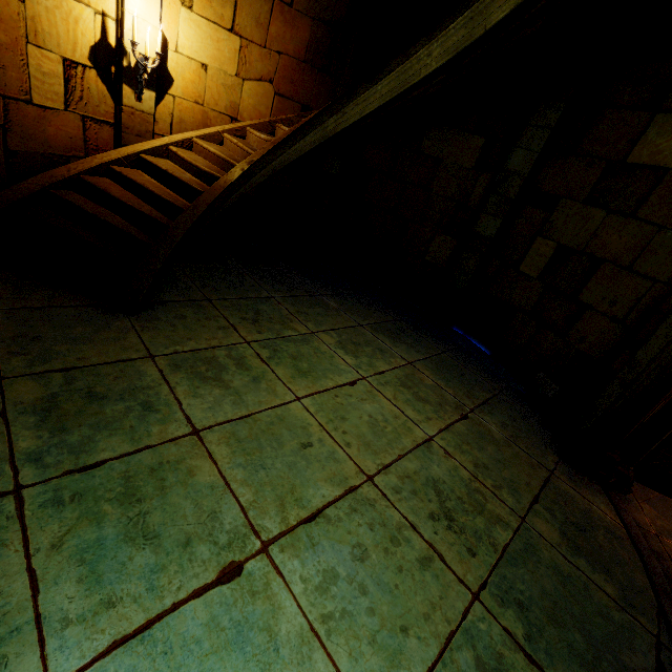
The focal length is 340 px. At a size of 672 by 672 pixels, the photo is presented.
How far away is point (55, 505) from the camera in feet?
6.84

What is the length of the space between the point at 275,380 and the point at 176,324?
4.74 ft

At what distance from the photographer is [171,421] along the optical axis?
114 inches

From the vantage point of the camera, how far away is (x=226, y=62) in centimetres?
577

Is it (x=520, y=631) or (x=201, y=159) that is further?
(x=201, y=159)

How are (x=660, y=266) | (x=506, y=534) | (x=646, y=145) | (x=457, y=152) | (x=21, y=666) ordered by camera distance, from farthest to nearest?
(x=457, y=152)
(x=646, y=145)
(x=660, y=266)
(x=506, y=534)
(x=21, y=666)

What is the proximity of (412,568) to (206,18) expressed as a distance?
307 inches

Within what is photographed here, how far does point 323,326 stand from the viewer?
5.38 m

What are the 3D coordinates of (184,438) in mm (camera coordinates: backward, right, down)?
(-2791, -1260, 850)

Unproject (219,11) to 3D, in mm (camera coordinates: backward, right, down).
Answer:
(-5375, -1856, -5199)

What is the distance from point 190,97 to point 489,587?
775 cm

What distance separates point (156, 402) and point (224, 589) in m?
1.65

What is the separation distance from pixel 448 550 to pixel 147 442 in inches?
101

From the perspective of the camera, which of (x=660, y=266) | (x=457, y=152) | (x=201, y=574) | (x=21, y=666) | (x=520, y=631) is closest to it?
(x=21, y=666)

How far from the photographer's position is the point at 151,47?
501 centimetres

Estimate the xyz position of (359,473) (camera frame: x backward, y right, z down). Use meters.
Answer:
(-3.08, 0.22, 1.26)

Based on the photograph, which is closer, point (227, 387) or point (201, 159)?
point (227, 387)

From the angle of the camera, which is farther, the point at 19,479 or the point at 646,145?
the point at 646,145

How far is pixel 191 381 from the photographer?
3.38m

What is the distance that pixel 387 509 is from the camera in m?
2.84

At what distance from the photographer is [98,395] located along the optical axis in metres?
2.88

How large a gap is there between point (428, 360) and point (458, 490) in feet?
8.33

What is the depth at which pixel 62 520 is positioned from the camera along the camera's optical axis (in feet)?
6.67
